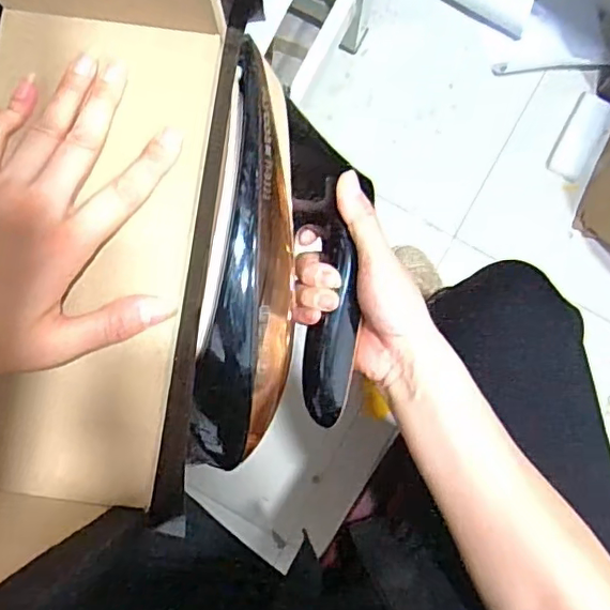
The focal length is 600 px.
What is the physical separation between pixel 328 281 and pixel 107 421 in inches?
6.52

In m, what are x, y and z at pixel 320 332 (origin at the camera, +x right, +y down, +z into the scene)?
(0.011, 0.019, 0.413)

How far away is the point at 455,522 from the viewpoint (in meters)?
0.39

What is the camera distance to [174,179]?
32.8 centimetres

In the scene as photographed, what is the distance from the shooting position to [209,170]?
33.7cm

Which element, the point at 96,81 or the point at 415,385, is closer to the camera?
the point at 96,81

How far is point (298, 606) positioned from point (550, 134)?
3.046ft

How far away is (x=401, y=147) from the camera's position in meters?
1.09

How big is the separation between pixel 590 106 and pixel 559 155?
0.10 meters

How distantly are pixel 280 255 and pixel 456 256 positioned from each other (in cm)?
77.0

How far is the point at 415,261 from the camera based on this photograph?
1.01 m

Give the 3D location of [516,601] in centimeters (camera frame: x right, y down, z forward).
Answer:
(12.9, 18.2, 36.7)

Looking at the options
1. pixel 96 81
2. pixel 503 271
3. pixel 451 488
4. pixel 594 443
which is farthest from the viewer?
pixel 503 271

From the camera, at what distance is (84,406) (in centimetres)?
31.2

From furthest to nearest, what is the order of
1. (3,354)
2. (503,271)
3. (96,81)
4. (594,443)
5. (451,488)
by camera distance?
(503,271) > (594,443) > (451,488) > (96,81) > (3,354)

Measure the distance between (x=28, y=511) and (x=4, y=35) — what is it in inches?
10.11

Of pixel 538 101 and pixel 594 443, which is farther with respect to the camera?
pixel 538 101

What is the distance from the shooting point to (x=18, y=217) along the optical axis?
0.29 m

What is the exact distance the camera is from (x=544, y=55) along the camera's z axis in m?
1.08

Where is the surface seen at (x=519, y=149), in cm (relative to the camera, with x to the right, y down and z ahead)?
(38.5, -27.9, 107.7)

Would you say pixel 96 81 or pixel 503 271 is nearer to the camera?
pixel 96 81

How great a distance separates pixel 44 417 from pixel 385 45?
0.98m

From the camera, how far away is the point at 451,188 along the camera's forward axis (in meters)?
1.08
